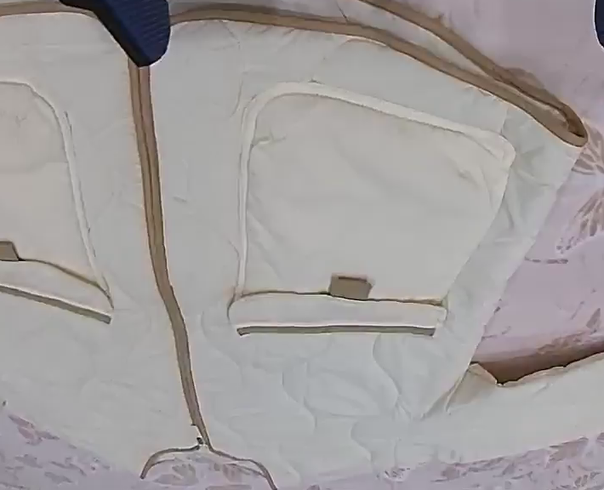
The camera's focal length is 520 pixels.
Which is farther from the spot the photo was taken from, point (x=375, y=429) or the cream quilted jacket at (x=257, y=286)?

point (x=375, y=429)

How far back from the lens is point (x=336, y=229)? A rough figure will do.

0.33 m

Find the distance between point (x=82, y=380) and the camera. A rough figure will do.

0.49 m

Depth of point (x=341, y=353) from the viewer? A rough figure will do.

0.43 m

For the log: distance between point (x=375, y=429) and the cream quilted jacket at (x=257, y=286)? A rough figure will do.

0.23 m

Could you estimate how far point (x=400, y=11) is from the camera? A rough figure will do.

0.25 m

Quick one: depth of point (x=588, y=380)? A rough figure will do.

0.44 m

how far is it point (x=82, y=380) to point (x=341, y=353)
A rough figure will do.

0.27 m

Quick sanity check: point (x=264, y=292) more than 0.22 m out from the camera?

yes

